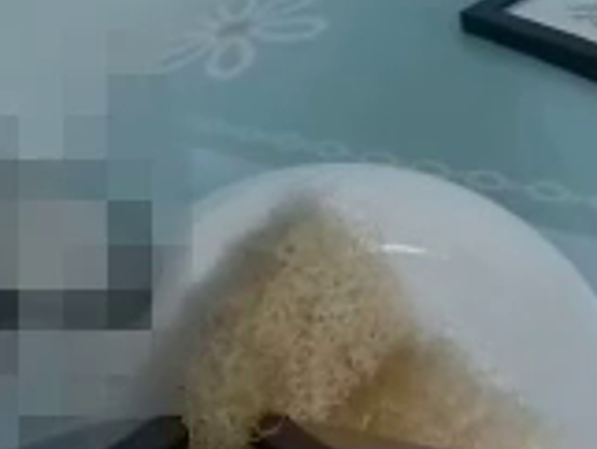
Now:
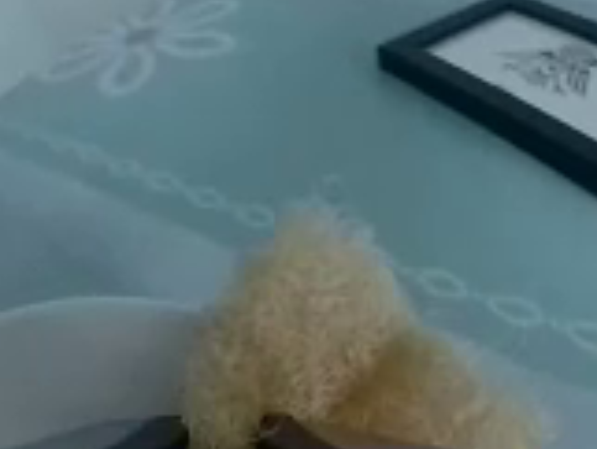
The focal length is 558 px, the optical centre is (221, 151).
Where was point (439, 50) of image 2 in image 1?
[515, 9]
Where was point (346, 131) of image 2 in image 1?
[444, 84]
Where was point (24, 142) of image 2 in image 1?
[149, 124]
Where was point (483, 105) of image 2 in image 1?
[561, 50]
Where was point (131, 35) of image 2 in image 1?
[225, 27]
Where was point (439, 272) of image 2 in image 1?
[545, 183]
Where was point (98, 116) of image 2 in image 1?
[214, 96]
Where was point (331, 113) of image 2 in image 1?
[427, 71]
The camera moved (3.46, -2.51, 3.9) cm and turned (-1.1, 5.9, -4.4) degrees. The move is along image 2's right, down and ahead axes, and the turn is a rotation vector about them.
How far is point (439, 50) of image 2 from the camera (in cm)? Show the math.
In image 1: (515, 9)
Lens distortion: too large to triangulate
Depth by eye ≈ 29.8 cm
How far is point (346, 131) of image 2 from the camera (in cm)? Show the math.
In image 1: (444, 84)
Lens distortion: too large to triangulate
Depth by eye ≈ 27.4 cm
